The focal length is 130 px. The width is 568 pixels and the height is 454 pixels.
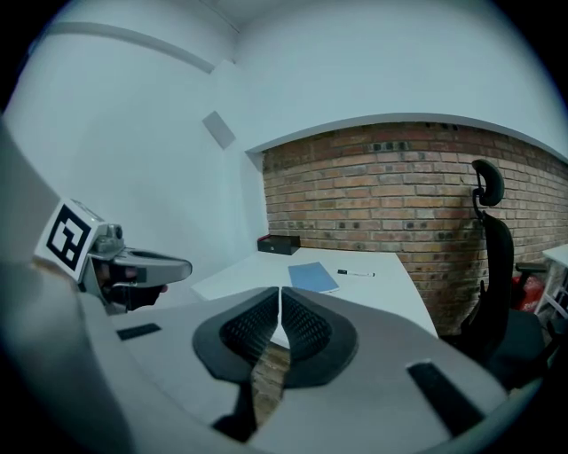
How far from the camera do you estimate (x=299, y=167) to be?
0.79 m

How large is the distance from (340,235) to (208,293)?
70.6 cm

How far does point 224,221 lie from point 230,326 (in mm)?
869

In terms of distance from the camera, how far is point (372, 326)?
4.6cm

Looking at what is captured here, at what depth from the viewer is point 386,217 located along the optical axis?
0.60 m

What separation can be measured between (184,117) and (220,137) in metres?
0.26

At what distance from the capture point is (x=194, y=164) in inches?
25.83

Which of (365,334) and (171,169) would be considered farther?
(171,169)

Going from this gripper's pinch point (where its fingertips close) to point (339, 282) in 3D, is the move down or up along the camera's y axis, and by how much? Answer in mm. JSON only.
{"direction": "down", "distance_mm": 161}

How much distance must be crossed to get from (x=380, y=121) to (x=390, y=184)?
32.2 cm

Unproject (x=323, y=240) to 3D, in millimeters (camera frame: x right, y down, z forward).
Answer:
(243, 104, 786)

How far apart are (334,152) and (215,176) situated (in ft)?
2.41

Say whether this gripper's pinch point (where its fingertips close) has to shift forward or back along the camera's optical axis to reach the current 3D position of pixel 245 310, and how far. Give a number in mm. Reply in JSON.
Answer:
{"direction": "back", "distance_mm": 42}

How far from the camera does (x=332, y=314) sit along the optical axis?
0.199ft

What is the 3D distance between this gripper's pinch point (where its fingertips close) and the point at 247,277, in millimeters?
490

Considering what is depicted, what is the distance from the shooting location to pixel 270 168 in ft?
2.93

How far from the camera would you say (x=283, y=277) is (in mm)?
527

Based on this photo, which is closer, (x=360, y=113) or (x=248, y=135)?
(x=360, y=113)

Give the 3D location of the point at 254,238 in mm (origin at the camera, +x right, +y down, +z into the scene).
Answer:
(-187, 94, 856)

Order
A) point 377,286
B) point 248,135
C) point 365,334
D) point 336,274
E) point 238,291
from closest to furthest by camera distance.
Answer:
point 365,334
point 377,286
point 238,291
point 336,274
point 248,135

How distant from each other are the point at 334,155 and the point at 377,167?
9.56 inches

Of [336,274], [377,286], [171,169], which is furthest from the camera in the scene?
[171,169]

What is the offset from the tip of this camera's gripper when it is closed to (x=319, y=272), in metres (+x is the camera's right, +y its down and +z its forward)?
(0.156, 0.151, 0.421)

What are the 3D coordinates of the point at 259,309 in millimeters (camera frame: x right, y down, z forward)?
(-15, 54, 75)

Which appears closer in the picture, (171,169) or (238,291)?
(238,291)

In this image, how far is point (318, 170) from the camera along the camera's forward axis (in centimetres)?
74.0

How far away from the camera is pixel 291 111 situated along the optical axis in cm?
59.8
